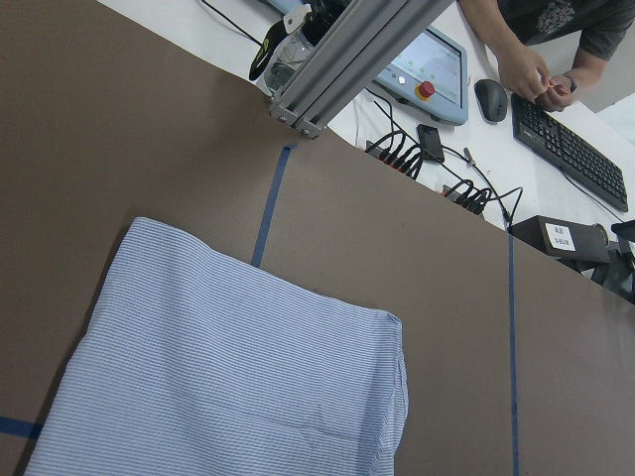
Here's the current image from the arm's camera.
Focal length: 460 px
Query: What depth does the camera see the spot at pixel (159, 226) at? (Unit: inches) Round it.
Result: Maybe 17 inches.
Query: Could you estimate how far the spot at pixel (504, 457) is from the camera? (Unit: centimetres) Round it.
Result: About 57 centimetres.
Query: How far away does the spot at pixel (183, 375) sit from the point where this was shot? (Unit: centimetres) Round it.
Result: It's roughly 40 centimetres from the lens.
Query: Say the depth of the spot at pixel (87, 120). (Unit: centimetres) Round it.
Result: 43 centimetres from the camera.
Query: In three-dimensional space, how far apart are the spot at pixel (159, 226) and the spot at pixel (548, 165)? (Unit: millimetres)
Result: Around 986 millimetres.
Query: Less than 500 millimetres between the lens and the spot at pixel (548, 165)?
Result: no
